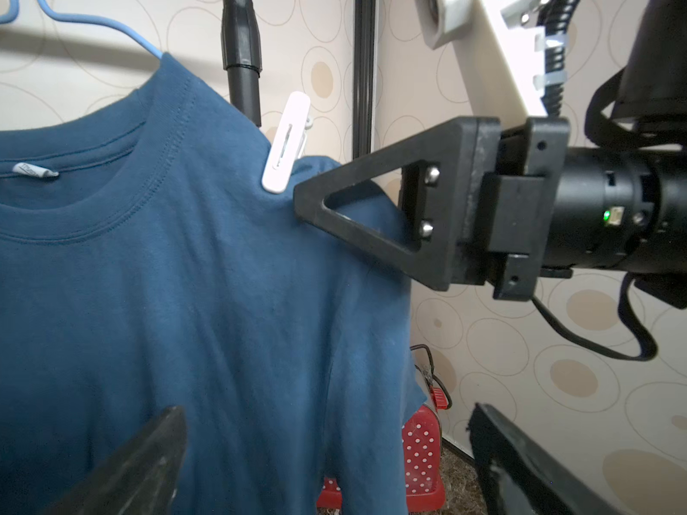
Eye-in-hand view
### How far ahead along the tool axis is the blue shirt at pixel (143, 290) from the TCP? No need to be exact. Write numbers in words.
Four inches

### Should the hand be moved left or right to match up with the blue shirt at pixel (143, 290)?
Left

